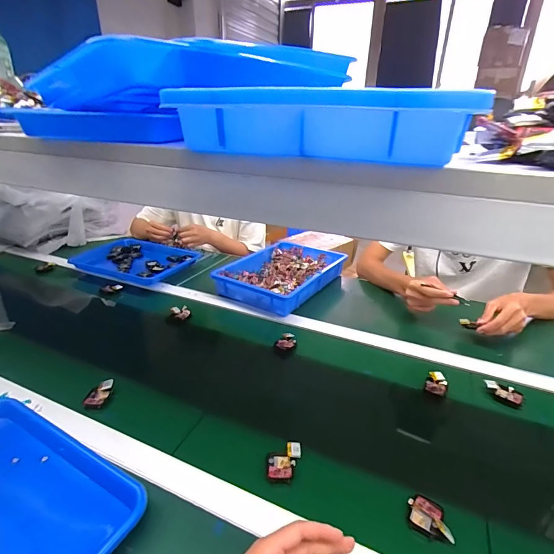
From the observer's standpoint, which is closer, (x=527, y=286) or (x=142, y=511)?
(x=142, y=511)

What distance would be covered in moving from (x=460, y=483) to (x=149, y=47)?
45.67 inches

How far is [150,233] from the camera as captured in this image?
1128 millimetres

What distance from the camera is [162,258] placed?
1.10 metres

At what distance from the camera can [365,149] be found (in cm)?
23.3

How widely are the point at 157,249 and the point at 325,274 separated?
1.810 feet

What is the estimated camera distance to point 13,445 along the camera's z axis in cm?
50.0

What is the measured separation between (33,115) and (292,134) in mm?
266

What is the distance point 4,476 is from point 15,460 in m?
0.02

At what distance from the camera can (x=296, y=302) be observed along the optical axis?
84.2 centimetres

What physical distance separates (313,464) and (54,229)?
1091 mm

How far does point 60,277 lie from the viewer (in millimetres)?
1099

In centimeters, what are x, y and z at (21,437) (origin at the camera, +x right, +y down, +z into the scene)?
(-37.3, 23.4, 51.3)

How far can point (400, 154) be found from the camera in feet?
0.74

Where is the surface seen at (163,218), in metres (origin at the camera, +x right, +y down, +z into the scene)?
(-0.423, -0.219, 1.316)

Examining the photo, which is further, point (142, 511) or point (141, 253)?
point (141, 253)

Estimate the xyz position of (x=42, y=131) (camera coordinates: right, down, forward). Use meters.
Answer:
(-0.242, -0.150, 0.362)

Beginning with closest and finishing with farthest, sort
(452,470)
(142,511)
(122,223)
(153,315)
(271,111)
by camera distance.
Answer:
1. (271,111)
2. (142,511)
3. (452,470)
4. (122,223)
5. (153,315)

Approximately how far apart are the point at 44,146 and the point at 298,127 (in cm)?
31.6

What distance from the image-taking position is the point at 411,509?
1.422 feet

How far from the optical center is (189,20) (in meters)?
2.36

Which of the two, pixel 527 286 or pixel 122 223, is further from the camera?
pixel 122 223

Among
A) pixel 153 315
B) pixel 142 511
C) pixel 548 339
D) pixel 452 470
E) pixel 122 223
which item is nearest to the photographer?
pixel 142 511
